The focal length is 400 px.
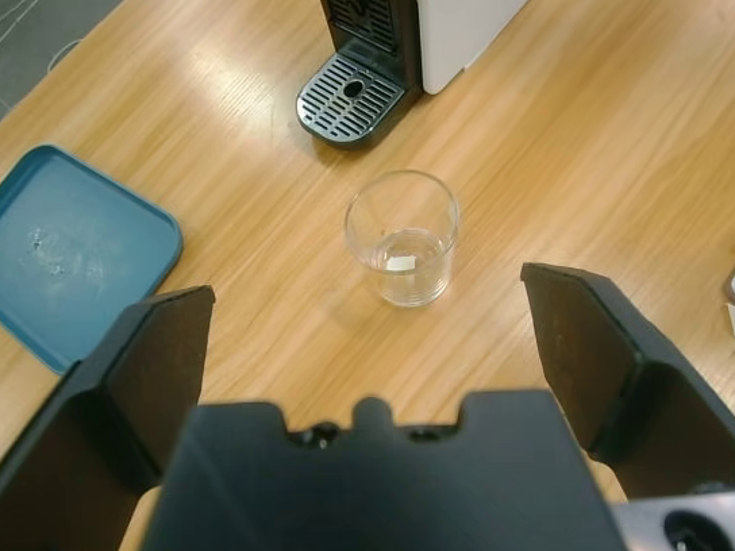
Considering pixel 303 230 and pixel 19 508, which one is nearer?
pixel 19 508

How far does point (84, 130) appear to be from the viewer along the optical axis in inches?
17.85

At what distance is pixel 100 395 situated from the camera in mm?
70

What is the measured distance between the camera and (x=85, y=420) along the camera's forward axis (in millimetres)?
69

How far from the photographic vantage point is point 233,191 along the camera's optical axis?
38.8 cm

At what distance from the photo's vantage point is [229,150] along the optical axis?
0.406 meters

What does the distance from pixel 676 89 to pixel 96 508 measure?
45.6 centimetres

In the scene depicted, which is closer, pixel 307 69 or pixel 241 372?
pixel 241 372

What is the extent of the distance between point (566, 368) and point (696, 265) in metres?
0.275

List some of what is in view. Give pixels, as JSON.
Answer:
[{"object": "glass", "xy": [401, 235]}]

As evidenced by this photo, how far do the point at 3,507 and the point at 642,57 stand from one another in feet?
1.562

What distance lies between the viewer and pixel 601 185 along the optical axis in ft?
1.068

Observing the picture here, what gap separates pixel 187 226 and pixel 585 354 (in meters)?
0.373

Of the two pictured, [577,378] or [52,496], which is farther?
[577,378]

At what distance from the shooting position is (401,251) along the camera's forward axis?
33.2 cm

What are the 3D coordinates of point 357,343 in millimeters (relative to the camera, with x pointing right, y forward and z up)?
(-8, 315, -54)

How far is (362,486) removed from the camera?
4.6 cm

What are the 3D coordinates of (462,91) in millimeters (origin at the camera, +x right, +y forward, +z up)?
(86, 381, 166)
